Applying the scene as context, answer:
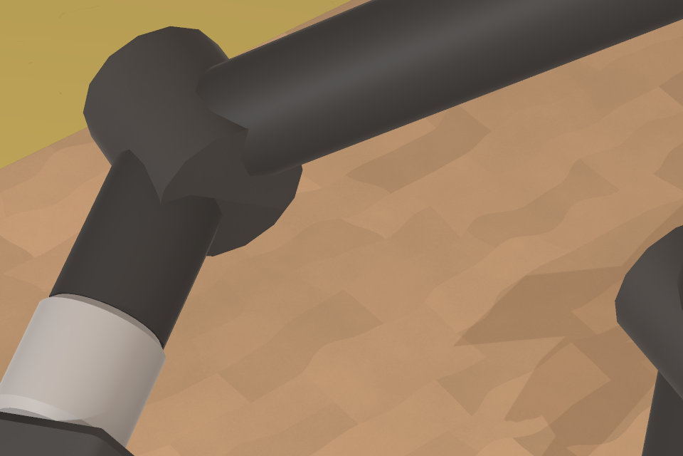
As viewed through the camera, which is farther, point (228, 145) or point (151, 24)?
point (151, 24)

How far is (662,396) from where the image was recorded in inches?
32.51

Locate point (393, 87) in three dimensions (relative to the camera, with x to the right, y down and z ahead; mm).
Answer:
(16, -43, 743)

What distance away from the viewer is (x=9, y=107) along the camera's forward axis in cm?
222.2

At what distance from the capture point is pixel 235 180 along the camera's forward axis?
30.65 inches

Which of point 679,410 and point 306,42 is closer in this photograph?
point 306,42

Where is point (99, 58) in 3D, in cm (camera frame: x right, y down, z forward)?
(-22.7, -15.9, 227.8)

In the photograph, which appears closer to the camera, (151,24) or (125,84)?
(125,84)

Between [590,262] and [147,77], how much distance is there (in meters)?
0.30

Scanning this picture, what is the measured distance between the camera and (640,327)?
0.81 metres

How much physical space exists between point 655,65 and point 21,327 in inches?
12.94

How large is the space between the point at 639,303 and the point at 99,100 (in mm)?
191

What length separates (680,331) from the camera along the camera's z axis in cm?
79.3

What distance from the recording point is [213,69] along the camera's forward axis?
2.562ft

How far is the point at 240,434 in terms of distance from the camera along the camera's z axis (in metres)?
0.95

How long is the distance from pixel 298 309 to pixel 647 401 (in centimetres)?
14.8

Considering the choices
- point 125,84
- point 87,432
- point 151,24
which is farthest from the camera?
point 151,24

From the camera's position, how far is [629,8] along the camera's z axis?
70.7 centimetres

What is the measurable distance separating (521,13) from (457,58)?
0.085 feet

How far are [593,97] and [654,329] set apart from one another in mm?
320

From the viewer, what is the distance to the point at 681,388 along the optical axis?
800mm

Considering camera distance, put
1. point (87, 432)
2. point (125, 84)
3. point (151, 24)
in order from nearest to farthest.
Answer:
1. point (87, 432)
2. point (125, 84)
3. point (151, 24)

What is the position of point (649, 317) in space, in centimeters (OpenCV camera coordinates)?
(10.2, 3.0, 80.4)
